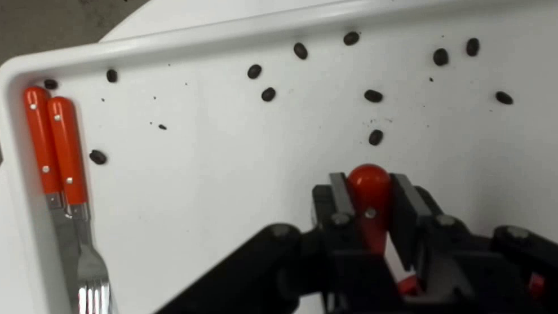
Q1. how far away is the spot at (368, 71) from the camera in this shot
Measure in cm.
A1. 29.0 centimetres.

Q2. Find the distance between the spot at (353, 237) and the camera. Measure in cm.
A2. 12.0 centimetres.

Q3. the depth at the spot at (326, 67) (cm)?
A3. 29.5 centimetres.

